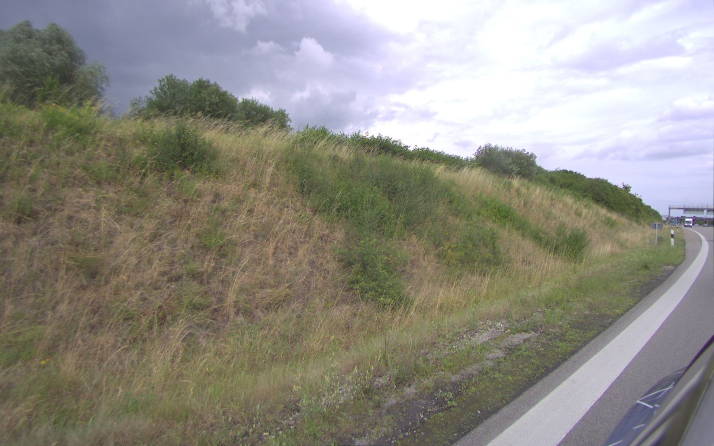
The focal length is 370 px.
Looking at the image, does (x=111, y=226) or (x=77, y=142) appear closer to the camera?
(x=111, y=226)

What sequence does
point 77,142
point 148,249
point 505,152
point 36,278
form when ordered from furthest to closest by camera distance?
point 505,152 > point 77,142 > point 148,249 > point 36,278

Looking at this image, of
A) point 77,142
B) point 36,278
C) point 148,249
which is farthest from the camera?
point 77,142

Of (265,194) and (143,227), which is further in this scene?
(265,194)

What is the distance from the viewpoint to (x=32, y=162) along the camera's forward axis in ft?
20.9

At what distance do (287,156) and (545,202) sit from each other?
61.5 ft

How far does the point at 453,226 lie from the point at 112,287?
32.5 ft

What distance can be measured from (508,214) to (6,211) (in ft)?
55.2

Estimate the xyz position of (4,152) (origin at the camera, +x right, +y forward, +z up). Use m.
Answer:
(-6.08, 6.46, 1.11)

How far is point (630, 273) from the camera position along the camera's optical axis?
9.98m

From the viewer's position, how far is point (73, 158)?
696 centimetres

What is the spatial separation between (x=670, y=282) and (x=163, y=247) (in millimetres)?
11033

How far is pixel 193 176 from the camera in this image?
812 centimetres

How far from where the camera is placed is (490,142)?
1965 inches

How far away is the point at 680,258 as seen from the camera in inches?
547

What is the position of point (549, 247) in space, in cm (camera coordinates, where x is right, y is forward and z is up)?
(831, 1560, -117)

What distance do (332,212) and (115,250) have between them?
16.5 feet

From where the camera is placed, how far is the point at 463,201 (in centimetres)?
1531

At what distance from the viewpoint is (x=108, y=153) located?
7708mm

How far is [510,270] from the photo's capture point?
11063 mm

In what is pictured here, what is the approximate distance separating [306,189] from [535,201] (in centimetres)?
1843

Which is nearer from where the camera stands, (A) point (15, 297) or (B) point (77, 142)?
(A) point (15, 297)

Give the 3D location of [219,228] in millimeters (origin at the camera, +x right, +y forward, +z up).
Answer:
(-2484, 6925, -179)
